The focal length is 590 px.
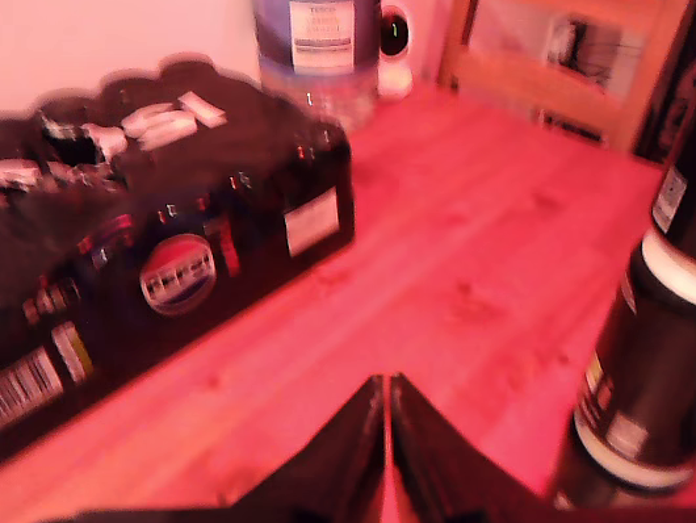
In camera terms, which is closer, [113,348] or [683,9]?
[113,348]

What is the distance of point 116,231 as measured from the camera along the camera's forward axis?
0.413 m

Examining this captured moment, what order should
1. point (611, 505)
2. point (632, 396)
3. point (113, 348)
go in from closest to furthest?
point (632, 396) → point (611, 505) → point (113, 348)

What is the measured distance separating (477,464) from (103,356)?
1.287 feet

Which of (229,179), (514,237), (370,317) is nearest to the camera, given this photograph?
(229,179)

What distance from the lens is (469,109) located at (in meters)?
0.824

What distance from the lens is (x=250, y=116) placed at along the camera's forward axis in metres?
0.546

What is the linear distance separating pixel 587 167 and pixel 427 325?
1.114ft

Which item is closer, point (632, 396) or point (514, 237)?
point (632, 396)

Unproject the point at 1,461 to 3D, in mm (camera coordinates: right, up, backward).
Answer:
(-232, -134, -407)

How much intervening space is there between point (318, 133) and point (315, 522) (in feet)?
1.570

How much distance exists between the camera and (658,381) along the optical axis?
246 mm

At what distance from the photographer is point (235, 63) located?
0.737 m

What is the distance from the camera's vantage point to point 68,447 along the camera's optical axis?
42.4cm

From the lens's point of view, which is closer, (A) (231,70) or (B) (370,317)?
(B) (370,317)

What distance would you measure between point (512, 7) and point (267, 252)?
0.963 metres

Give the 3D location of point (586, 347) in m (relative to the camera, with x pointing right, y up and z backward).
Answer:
(0.199, -0.072, -0.492)

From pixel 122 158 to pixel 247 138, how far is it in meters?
0.102

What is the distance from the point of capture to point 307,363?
0.480 metres

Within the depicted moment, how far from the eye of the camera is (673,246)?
221 mm

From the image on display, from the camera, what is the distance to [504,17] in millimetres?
1207

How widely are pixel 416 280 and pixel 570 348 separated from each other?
0.147 m

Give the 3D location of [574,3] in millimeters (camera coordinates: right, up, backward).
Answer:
(308, 350, -803)
